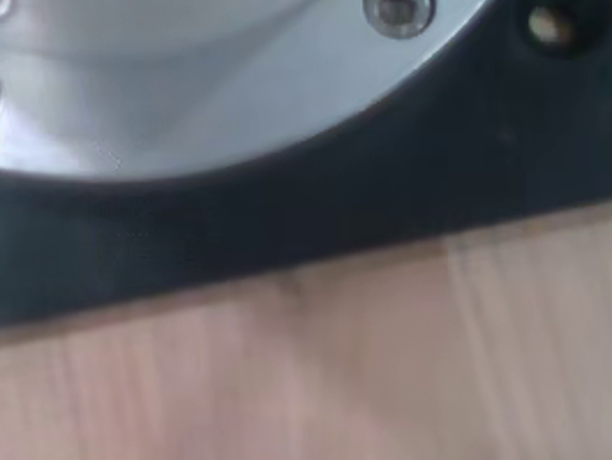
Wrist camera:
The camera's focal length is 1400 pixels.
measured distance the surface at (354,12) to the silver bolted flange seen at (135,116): 29 millimeters
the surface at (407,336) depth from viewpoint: 178 millimeters
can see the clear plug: false
